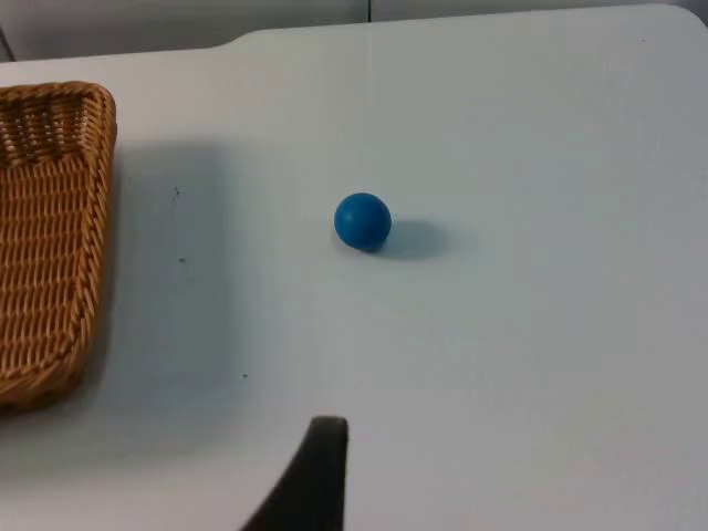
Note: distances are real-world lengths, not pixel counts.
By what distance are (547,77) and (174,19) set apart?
41.1 cm

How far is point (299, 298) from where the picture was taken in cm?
49.7

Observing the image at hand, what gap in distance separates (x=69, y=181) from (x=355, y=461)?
33.9cm

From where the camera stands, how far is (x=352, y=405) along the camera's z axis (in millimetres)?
437

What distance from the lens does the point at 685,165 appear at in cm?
57.9

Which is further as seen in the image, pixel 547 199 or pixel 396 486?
pixel 547 199

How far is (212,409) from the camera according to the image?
43.9 centimetres

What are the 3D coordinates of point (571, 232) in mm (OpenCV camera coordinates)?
(172, -41, 532)

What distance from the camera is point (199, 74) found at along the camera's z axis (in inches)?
27.08

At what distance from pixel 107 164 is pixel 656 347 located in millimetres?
425

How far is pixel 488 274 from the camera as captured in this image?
50.6cm

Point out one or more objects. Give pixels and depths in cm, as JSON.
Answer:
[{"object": "ball", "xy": [364, 221], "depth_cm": 49.6}]

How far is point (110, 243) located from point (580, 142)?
411 millimetres

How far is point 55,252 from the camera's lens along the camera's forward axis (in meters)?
0.510

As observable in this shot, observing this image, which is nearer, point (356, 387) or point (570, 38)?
point (356, 387)

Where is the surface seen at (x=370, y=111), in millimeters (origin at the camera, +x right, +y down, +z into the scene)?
(16, -165, 642)

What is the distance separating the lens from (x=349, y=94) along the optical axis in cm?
66.0

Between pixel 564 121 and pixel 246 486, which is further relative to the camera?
pixel 564 121
